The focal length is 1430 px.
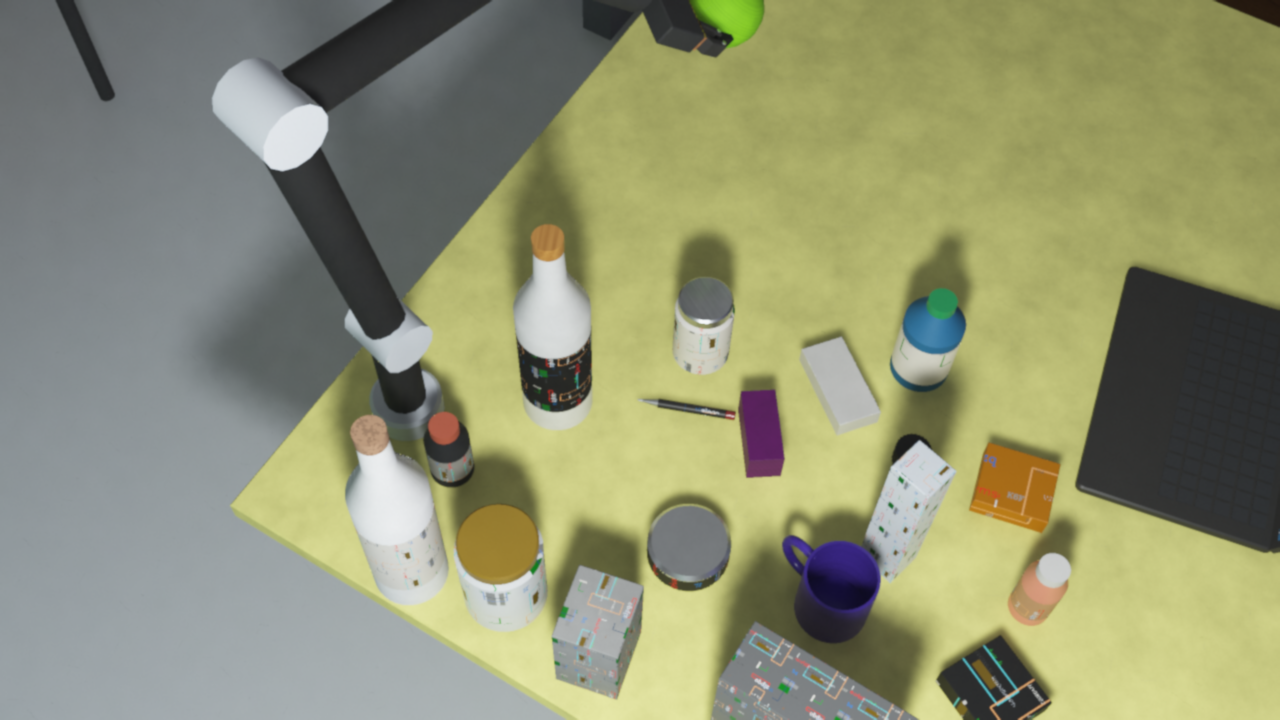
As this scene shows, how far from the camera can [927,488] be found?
4.207 feet

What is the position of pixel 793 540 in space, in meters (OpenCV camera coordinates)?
(0.151, 0.177, 1.398)

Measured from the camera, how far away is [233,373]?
2346mm

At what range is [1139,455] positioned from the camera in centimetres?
152.0

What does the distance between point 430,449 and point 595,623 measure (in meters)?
0.270

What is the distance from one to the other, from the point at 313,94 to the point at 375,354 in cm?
36.4

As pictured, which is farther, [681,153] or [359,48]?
[681,153]

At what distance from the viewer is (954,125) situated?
1765mm

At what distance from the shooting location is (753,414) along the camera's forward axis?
150.3cm

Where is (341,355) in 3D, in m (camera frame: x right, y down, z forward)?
(-0.496, -0.007, 2.368)

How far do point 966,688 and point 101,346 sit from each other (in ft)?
5.262

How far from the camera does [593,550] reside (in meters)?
1.465

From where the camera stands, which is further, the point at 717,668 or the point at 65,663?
the point at 65,663

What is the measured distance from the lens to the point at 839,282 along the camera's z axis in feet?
5.384

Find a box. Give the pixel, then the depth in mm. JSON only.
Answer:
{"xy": [1015, 487], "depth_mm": 1481}

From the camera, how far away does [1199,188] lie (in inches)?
67.76

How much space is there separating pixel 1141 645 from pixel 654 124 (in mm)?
822

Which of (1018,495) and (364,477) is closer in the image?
(364,477)
